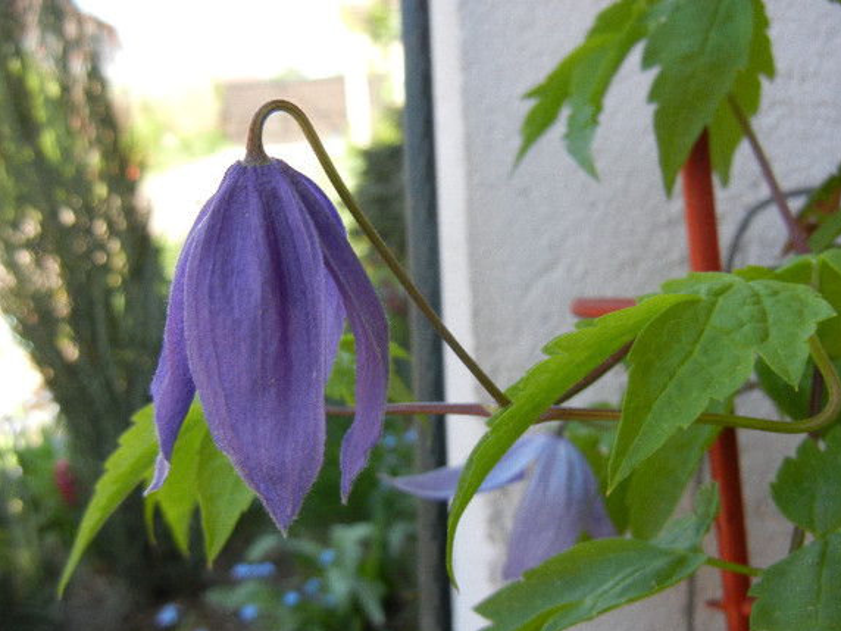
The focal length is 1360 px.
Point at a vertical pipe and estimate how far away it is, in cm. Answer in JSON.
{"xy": [725, 439], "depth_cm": 22.7}
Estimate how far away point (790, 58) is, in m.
0.292
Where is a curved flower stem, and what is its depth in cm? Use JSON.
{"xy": [702, 419], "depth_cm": 17.7}
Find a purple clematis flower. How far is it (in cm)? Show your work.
Location: (271, 336)
Endpoints: (262, 162), (283, 530)
Apparent size = √((283 - 262)² + (530 - 162)²) = 369 px
Physical size ≈ 4.4 cm
Depth = focal length · physical size / apparent size = 1360 · 4.4 / 369 = 16.2 cm
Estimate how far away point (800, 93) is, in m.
0.292
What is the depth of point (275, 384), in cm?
15.8
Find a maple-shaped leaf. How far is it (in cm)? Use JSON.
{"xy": [569, 599], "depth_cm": 19.3}
